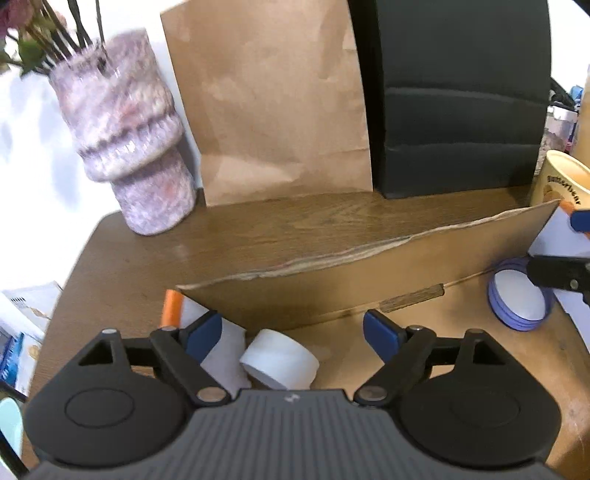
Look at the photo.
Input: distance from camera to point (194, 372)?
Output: 6.8 centimeters
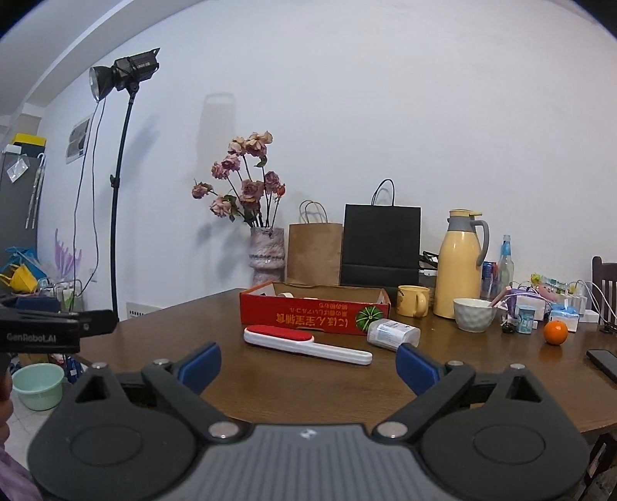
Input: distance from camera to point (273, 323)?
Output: 62.5 centimeters
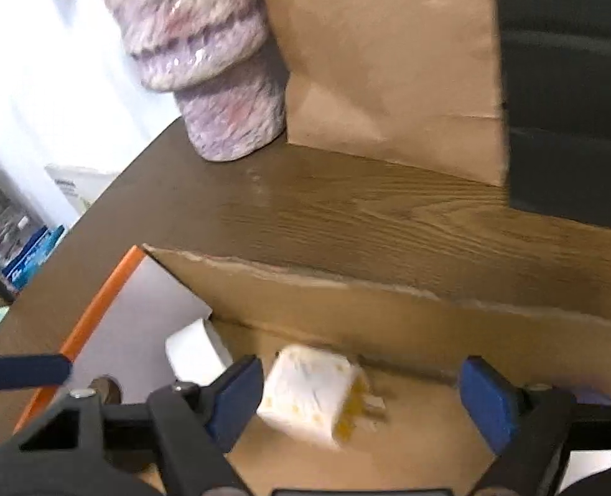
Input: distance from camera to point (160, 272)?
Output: 28.3 centimeters
